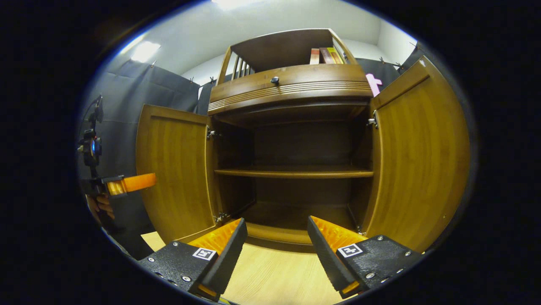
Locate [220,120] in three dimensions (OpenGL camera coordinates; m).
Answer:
(-0.222, 0.172, -0.538)

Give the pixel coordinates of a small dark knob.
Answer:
[275,79]

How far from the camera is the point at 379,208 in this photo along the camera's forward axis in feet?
0.78

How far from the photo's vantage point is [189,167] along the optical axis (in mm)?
415

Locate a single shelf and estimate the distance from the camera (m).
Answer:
[293, 172], 0.404 m

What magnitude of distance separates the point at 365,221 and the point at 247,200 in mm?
639

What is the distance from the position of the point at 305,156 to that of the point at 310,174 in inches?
14.72

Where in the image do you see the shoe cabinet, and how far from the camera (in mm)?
[291, 84], 364 mm

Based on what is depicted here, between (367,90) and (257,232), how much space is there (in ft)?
2.31

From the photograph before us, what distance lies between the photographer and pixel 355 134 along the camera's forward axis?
1.662 ft

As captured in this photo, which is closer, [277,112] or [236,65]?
[277,112]

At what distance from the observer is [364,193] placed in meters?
0.38

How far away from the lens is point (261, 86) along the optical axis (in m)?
0.40

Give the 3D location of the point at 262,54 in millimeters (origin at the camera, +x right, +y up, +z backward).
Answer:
(-64, 785, -676)

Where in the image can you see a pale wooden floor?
[274, 275]

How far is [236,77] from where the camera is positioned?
0.71 metres

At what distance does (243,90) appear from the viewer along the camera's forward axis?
1.391 feet

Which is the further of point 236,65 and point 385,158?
point 236,65

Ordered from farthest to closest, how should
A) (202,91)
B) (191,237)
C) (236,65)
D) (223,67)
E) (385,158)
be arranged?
(202,91), (236,65), (223,67), (191,237), (385,158)

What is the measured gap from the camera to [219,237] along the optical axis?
98 mm

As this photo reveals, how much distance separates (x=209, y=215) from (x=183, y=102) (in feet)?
3.84
